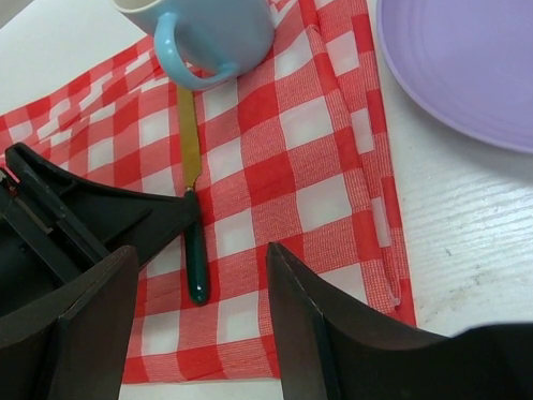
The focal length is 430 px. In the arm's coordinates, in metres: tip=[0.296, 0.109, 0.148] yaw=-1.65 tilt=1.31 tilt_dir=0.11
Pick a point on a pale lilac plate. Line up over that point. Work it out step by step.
Pale lilac plate: pixel (468, 5)
Where the gripper would land: (333, 296)
Error right in the image: about 0.101 m
Error up in the image: about 0.153 m
Image right, in the arm's axes = (cos(yaw), sin(yaw)) = (cos(-1.65), sin(-1.65)) = (-0.079, -0.997)
Image up, in the arm's axes = (-sin(yaw), cos(yaw)) = (0.997, -0.079)
Move = error right * image right + error up * image up = 0.101 * (-0.079, -0.997) + 0.153 * (0.997, -0.079) = (0.145, -0.113) m
Target = tip + move = (0.296, 0.109) + (0.145, -0.113) = (0.441, -0.004) m
Length of the move = sqrt(0.145^2 + (-0.113)^2) = 0.184 m
Already lined up (within 0.02 m)? 0.184 >= 0.02, so no
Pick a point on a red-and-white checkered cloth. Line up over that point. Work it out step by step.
Red-and-white checkered cloth: pixel (286, 179)
Where the gripper would land: (333, 296)
Error right in the image: about -0.017 m
Error up in the image: about 0.074 m
Image right, in the arm's axes = (cos(yaw), sin(yaw)) = (cos(-1.65), sin(-1.65)) = (-0.079, -0.997)
Image up, in the arm's axes = (-sin(yaw), cos(yaw)) = (0.997, -0.079)
Move = error right * image right + error up * image up = -0.017 * (-0.079, -0.997) + 0.074 * (0.997, -0.079) = (0.075, 0.011) m
Target = tip + move = (0.296, 0.109) + (0.075, 0.011) = (0.371, 0.120) m
Length of the move = sqrt(0.075^2 + 0.011^2) = 0.076 m
Already lined up (within 0.02 m)? 0.076 >= 0.02, so no
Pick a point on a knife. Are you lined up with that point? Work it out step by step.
Knife: pixel (194, 234)
Where the gripper would land: (333, 296)
Error right in the image: about -0.088 m
Error up in the image: about 0.050 m
Image right, in the arm's axes = (cos(yaw), sin(yaw)) = (cos(-1.65), sin(-1.65)) = (-0.079, -0.997)
Image up, in the arm's axes = (-sin(yaw), cos(yaw)) = (0.997, -0.079)
Move = error right * image right + error up * image up = -0.088 * (-0.079, -0.997) + 0.050 * (0.997, -0.079) = (0.057, 0.084) m
Target = tip + move = (0.296, 0.109) + (0.057, 0.084) = (0.353, 0.193) m
Length of the move = sqrt(0.057^2 + 0.084^2) = 0.102 m
Lined up (within 0.02 m)? 0.102 >= 0.02, so no
